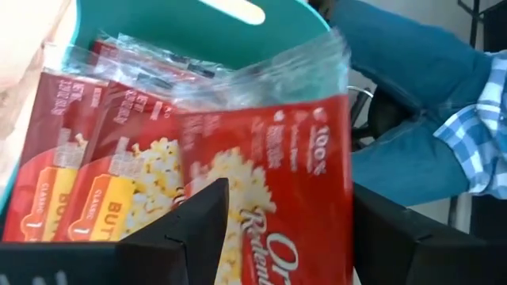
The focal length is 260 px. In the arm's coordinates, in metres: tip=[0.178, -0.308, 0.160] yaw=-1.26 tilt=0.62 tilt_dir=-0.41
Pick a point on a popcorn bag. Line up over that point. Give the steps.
Popcorn bag: at (69, 96)
Where the gripper would land: (279, 189)
Gap right in the image ≈ -0.094 m
Gap up in the image ≈ 0.051 m
Image right, in the arm's axes = (cos(yaw), sin(yaw)) = (cos(-1.26), sin(-1.26)) = (0.306, -0.952)
Image up, in the arm's axes = (-sin(yaw), cos(yaw)) = (0.952, 0.306)
Move = gap right · image right + gap up · image up = -0.094 · (0.306, -0.952) + 0.051 · (0.952, 0.306) = (0.020, 0.105) m
Target = tip + move = (0.178, -0.308) + (0.020, 0.105) = (0.198, -0.203) m
Distance to move = √(0.020² + 0.105²) = 0.107 m
Lined up already (within 0.02 m)? 0.107 ≥ 0.02, so no
